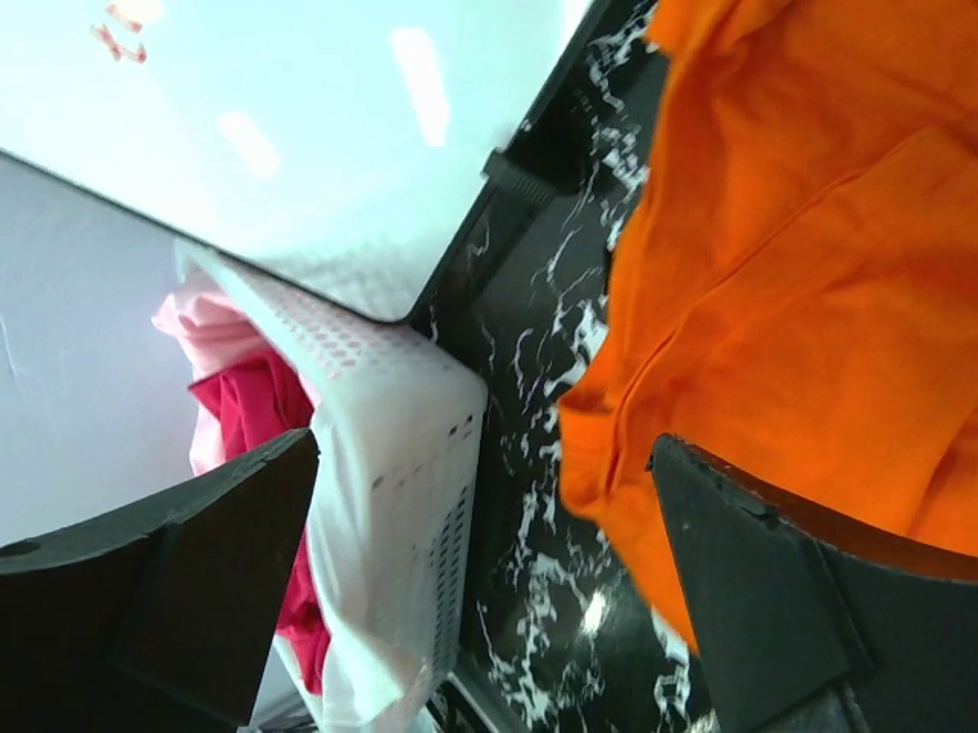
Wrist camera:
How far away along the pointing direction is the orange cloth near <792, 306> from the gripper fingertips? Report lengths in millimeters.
56 mm along the approach axis.

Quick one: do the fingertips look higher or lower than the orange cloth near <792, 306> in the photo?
In the photo, the fingertips appear lower than the orange cloth near <792, 306>.

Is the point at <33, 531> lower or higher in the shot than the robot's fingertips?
The point at <33, 531> is lower in the shot.

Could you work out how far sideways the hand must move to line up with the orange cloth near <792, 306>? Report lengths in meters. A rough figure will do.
About 0.10 m to the right, I think.

